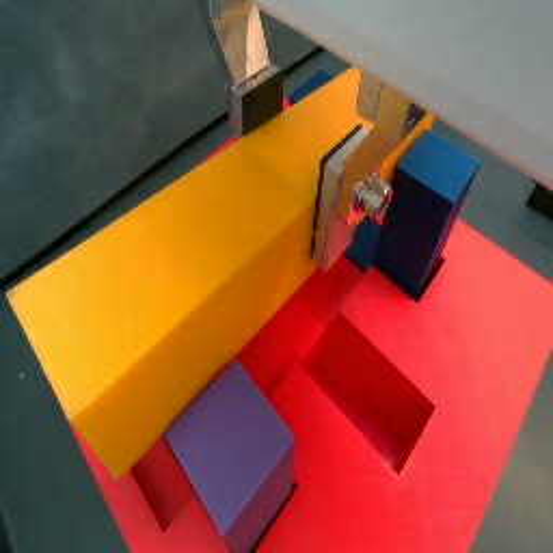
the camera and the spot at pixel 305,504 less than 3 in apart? No
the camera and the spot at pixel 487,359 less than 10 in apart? Yes
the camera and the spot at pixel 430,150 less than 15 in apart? Yes
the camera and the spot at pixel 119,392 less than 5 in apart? Yes
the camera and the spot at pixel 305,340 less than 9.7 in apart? Yes
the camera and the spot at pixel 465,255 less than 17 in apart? Yes
